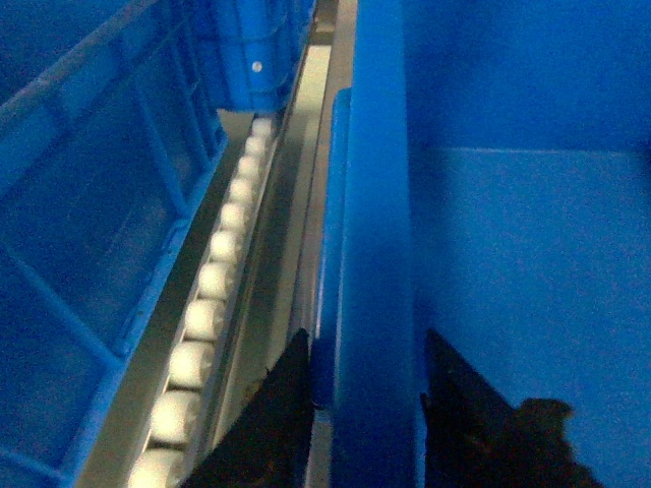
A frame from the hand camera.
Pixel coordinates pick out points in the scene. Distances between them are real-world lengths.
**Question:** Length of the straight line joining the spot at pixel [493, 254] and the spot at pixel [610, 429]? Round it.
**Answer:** 11 cm.

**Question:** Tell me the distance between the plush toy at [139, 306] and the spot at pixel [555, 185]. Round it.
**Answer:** No plush toy in this image.

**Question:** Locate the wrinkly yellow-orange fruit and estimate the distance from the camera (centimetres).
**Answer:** No wrinkly yellow-orange fruit visible.

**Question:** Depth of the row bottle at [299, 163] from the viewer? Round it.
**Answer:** Not in this picture.

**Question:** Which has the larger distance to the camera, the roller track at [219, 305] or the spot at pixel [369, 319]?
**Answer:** The roller track at [219, 305].

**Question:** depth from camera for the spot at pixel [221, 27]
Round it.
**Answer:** 37 cm.

